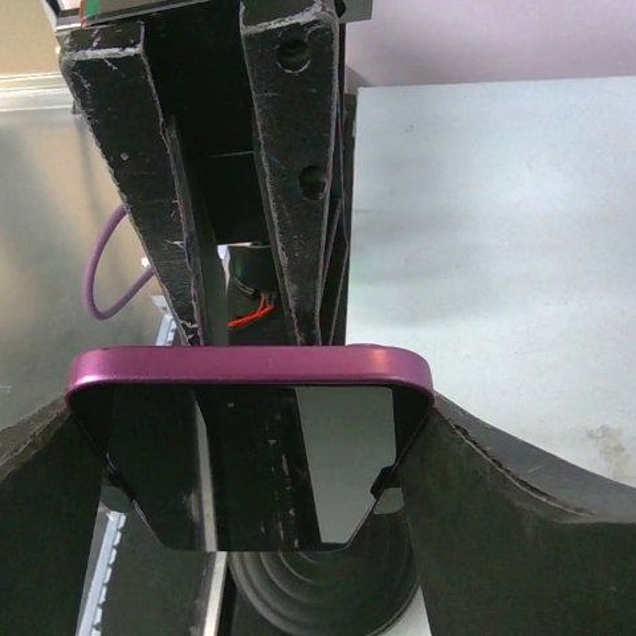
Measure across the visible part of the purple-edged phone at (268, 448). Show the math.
Real size ≈ 6.5 cm
Endpoints: (95, 449), (407, 448)
Size in pixels = √((407 − 95)² + (449 − 448)²) = 312 px
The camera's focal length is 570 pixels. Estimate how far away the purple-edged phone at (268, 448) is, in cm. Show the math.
Distance = focal length × real size ÷ size in pixels = 570 × 6.5 ÷ 312 = 11.9 cm
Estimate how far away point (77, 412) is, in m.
0.115
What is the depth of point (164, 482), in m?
0.131
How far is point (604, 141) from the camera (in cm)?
50.9
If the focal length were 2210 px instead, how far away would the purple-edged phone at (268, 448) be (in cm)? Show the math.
Distance = focal length × real size ÷ size in pixels = 2210 × 6.5 ÷ 312 = 46.0 cm
